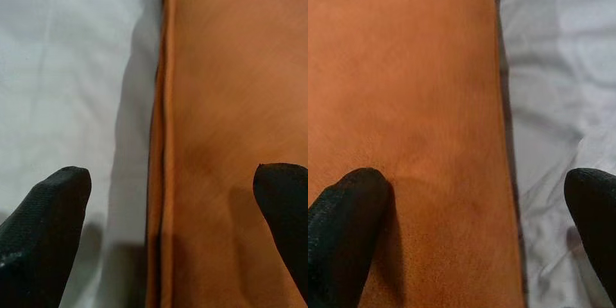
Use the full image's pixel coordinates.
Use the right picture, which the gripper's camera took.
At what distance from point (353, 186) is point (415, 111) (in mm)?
55

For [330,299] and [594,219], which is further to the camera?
[594,219]

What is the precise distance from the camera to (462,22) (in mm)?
169

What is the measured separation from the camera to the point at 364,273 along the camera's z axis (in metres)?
0.080

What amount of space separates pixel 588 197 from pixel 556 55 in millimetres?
160

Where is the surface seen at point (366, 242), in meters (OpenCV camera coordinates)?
(-0.025, 0.023, 0.080)

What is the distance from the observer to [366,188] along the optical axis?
0.085 m

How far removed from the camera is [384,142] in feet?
0.385

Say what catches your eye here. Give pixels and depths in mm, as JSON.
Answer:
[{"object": "cushion", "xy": [389, 77], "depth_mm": 136}]

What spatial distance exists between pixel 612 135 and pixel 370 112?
123 mm

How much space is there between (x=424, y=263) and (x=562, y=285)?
2.64 inches

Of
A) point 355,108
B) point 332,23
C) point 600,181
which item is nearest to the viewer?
point 600,181

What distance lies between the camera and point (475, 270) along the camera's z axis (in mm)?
99

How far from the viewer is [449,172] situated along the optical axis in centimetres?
11.1

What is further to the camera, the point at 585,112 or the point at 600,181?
the point at 585,112

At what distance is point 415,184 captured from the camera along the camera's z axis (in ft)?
0.349

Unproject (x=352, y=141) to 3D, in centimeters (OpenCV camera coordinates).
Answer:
(-4.3, -0.5, 11.9)

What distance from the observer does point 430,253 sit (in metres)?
0.096
